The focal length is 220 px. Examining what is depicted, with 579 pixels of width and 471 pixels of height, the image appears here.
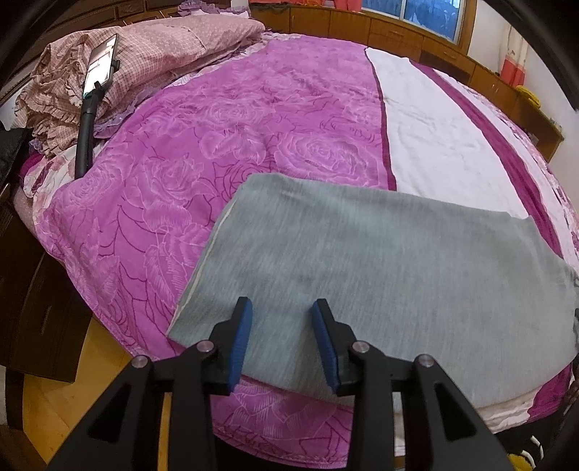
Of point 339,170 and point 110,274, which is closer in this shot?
point 110,274

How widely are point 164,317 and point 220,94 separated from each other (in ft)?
1.127

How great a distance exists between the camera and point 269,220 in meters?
0.148

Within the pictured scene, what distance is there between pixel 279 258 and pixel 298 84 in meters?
0.351

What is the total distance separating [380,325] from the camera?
113mm

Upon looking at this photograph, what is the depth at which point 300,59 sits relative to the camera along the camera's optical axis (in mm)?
431

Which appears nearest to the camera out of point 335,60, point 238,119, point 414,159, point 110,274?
point 110,274

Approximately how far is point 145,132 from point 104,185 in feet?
0.342

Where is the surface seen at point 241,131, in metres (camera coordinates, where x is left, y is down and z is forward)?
(0.043, -0.129, 0.220)

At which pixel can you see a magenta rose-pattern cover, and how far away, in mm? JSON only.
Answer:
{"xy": [224, 138], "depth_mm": 213}

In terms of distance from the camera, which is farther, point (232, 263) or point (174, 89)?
point (174, 89)

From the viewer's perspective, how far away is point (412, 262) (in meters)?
0.134

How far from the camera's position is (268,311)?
4.66 inches

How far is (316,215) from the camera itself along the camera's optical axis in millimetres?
151

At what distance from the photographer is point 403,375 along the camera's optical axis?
0.063 meters

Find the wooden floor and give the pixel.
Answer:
(44, 397)

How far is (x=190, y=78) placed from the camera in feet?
1.190

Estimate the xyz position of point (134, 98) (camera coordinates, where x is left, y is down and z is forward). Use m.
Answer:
(0.274, -0.281, 0.277)

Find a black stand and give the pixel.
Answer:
(91, 109)

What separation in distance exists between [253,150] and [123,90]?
1.033ft
